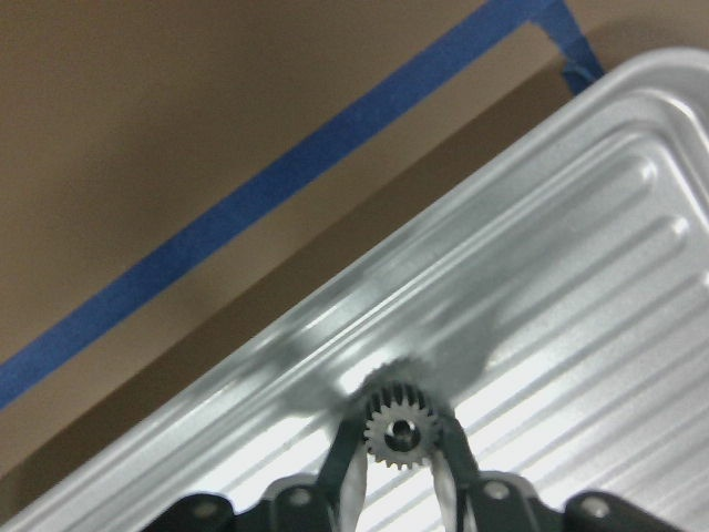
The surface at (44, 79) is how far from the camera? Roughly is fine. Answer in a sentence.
The surface at (44, 79) has a depth from the camera of 129 mm.

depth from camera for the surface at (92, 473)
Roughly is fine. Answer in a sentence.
The distance from the camera to the surface at (92, 473) is 146 mm.

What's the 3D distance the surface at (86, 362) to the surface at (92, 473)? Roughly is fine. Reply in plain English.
Straight-line distance, the surface at (86, 362) to the surface at (92, 473): 32 mm.

